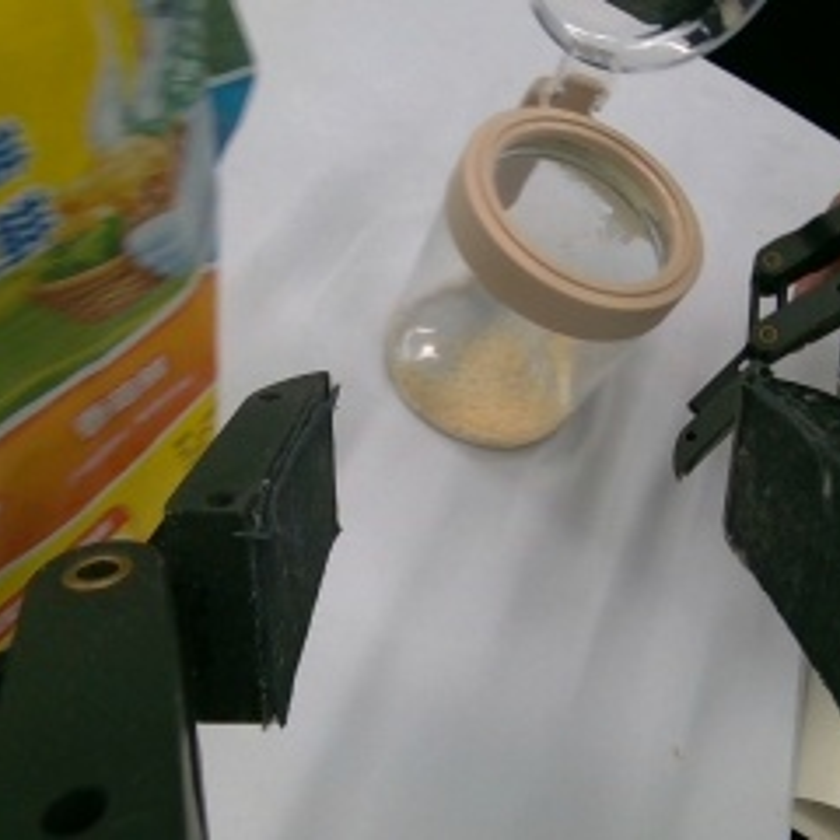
What's the actual width across the jar at x=488, y=351? Tell me briefly. 68mm
What is the maximum extent of the jar at x=488, y=351? Tell me briefly. About 118mm, I think.
Give me the range from the camera to the jar at x=488, y=351. Tell me briefly. Approximately 246mm.
